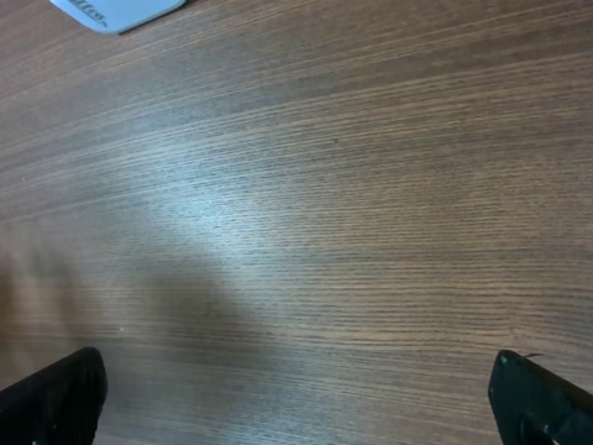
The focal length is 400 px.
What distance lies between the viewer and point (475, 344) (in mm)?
212

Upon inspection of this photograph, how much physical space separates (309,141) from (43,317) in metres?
0.278

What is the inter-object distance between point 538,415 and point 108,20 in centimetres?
33.1

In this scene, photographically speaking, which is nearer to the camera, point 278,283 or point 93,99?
point 278,283

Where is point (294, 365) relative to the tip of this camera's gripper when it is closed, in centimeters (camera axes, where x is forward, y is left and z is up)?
(15.8, 0.1, -5.6)

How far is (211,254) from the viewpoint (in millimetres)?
276

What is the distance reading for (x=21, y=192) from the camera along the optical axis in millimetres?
353

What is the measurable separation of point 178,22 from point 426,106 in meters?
0.186

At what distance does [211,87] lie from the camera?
274mm

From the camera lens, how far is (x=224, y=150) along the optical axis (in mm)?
271

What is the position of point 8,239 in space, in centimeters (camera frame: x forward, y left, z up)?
(36.0, 26.1, -1.5)

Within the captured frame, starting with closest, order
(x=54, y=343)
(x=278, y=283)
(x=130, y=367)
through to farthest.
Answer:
(x=278, y=283)
(x=130, y=367)
(x=54, y=343)

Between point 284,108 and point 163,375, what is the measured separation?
0.209m

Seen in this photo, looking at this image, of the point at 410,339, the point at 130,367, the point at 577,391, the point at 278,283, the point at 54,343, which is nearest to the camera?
the point at 577,391

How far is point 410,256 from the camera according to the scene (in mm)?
225

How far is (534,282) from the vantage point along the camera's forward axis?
0.201 meters

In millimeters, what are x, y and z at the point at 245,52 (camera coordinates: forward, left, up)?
(263, 34, 112)

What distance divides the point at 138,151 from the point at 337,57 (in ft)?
0.531

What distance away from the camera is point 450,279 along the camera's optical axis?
0.711 ft

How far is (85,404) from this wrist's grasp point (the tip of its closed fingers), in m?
0.047

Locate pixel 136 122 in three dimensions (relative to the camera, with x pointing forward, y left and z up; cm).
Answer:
(30.0, 12.0, 7.5)

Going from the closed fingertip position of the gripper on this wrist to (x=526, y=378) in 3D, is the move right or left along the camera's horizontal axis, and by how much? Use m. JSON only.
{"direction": "right", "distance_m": 0.046}

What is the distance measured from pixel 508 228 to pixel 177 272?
21.4 centimetres

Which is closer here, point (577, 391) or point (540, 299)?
point (577, 391)

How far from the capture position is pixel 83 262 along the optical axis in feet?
1.063

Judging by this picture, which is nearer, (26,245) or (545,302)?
(545,302)

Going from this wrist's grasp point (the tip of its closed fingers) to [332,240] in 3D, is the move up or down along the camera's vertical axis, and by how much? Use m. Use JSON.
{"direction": "up", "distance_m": 0.024}
